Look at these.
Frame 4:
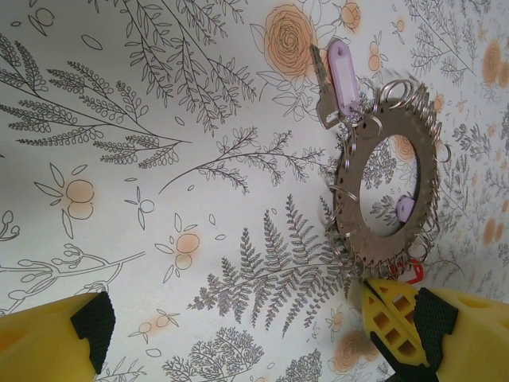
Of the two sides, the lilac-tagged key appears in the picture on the right.
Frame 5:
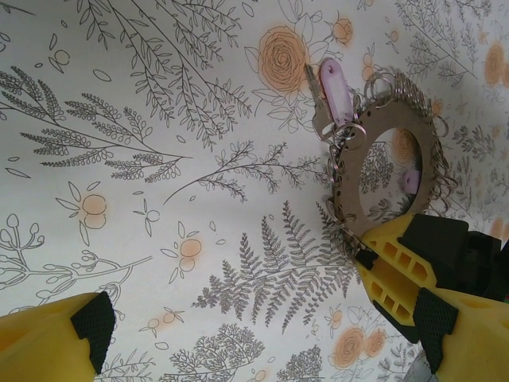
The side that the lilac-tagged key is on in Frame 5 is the right.
